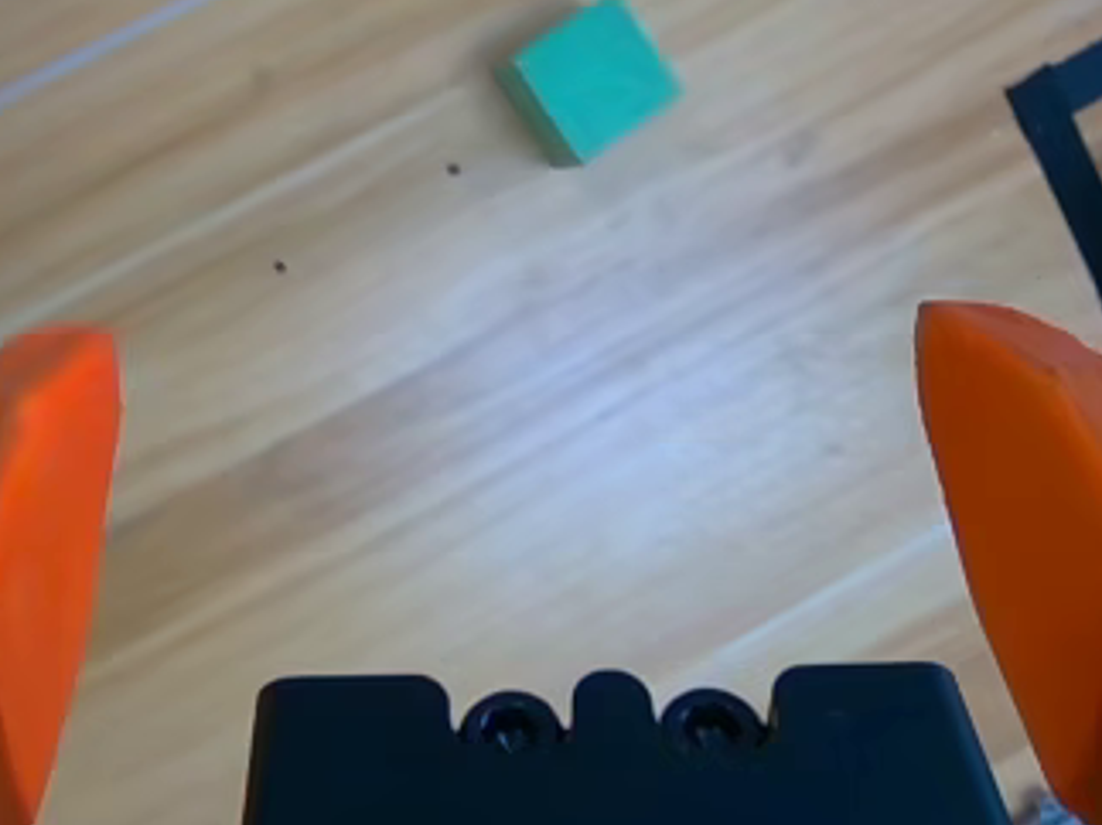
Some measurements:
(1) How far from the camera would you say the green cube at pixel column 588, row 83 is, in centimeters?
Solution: 41.8 centimeters
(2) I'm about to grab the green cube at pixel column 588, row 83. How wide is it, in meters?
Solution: 0.045 meters
